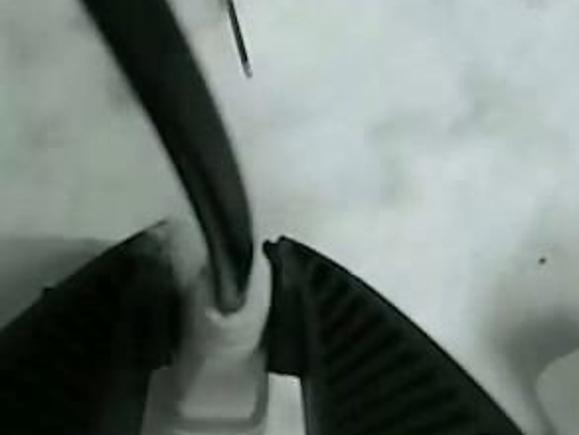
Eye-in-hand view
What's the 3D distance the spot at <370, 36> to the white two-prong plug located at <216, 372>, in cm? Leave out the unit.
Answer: 6.7
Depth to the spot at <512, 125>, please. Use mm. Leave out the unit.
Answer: 160
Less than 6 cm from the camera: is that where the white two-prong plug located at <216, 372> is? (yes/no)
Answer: no
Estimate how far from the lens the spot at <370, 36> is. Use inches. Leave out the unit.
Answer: 6.2
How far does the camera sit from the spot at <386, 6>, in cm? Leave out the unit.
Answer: 16.0
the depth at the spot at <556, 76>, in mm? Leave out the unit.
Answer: 163
